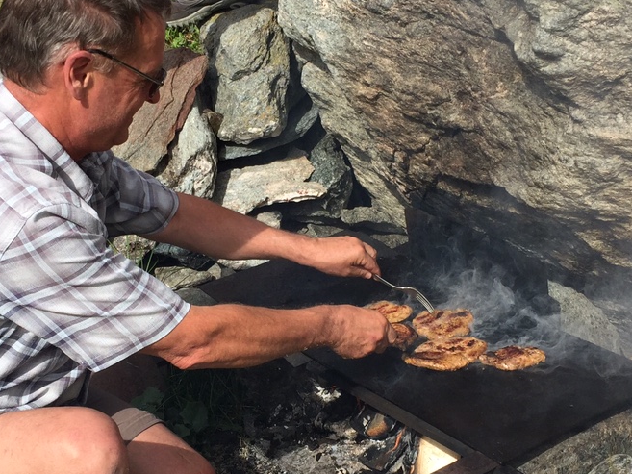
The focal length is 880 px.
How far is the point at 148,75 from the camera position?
275 cm

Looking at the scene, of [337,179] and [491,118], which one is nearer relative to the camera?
[491,118]

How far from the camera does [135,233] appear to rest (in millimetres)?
3476

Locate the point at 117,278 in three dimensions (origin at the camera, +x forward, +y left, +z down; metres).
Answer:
(2.52, 0.57, 0.12)

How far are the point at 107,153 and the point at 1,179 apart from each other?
2.58 ft

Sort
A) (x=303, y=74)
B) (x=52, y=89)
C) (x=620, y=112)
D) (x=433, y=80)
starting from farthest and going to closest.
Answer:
(x=303, y=74) > (x=433, y=80) > (x=620, y=112) > (x=52, y=89)

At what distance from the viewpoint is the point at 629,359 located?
12.1 feet

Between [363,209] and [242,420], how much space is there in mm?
1503

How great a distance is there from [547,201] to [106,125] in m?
1.81

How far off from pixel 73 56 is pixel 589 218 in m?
2.10

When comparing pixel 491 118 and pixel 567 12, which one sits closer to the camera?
pixel 567 12

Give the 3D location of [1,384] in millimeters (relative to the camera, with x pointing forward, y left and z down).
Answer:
(2812, 1022, 478)

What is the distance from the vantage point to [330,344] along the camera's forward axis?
9.98 feet

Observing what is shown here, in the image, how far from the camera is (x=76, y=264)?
8.09ft

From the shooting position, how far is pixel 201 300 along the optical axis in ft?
14.0

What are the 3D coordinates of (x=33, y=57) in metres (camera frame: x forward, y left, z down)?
(2.58, 0.83, -0.52)

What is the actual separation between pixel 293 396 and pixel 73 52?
2.17 meters

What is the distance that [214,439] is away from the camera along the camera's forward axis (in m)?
4.00

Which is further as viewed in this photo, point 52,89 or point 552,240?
point 552,240

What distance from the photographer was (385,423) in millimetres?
3994

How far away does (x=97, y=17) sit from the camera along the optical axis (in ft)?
8.41

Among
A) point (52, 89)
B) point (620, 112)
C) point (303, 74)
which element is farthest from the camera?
point (303, 74)

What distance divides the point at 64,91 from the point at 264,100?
2312 mm
